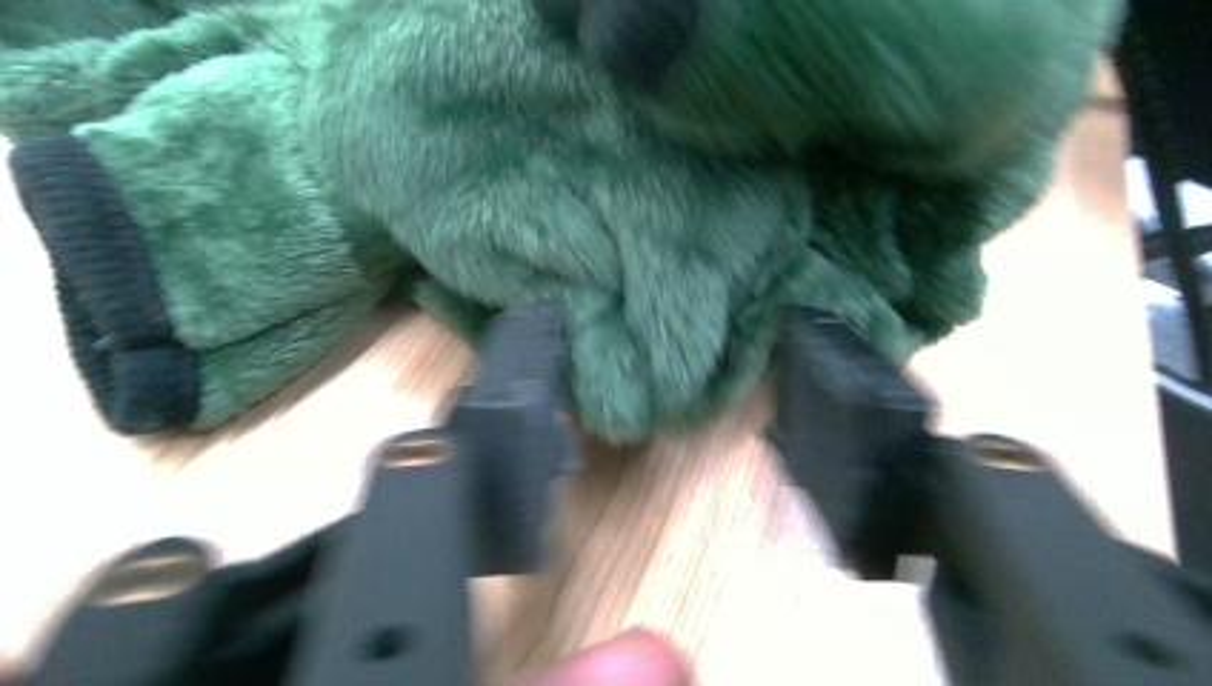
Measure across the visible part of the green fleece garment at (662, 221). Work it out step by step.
Real size ≈ 15.9 cm
Edge pixels: (35, 221), (1010, 221)
Size in pixels = 1010 - 35 = 975 px
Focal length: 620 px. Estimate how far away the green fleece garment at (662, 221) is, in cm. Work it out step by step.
Distance from the camera = focal length × real size / size in pixels = 620 × 15.9 / 975 = 10.1 cm
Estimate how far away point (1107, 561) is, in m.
0.056
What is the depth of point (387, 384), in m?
0.131
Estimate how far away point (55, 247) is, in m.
0.101
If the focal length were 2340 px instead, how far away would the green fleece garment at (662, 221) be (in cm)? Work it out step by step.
Distance from the camera = focal length × real size / size in pixels = 2340 × 15.9 / 975 = 38.2 cm
